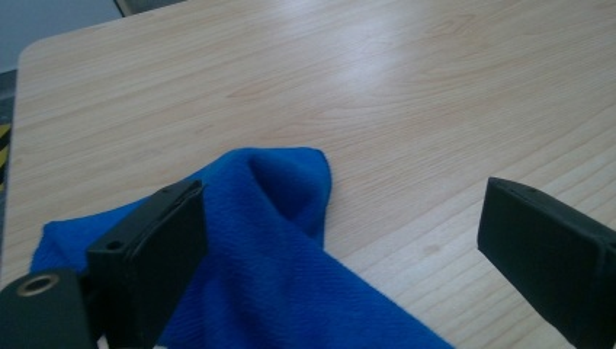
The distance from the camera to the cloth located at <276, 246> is 15.4 cm.
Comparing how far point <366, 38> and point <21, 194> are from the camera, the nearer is point <21, 194>.
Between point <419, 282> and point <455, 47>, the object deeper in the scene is point <455, 47>.
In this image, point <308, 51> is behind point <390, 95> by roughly 3.9 cm.
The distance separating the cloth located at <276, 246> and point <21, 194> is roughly 18.5 cm.
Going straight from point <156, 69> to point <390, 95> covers 20.6 cm.
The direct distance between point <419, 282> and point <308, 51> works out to 21.7 cm.
